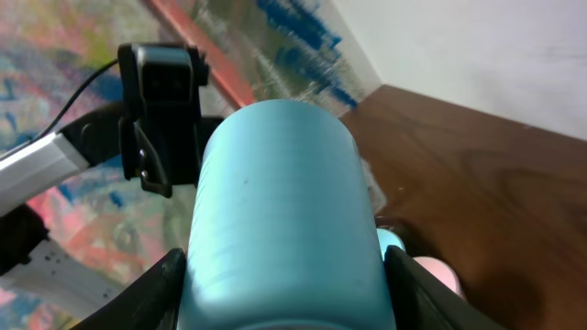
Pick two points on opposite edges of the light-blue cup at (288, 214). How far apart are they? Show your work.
Real size ≈ 5.7 cm
Edges: (193, 214), (372, 214)
Size in pixels = 372 − 193 = 179 px
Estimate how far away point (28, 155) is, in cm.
34.2
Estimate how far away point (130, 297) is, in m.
0.07
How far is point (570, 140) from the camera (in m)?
0.43
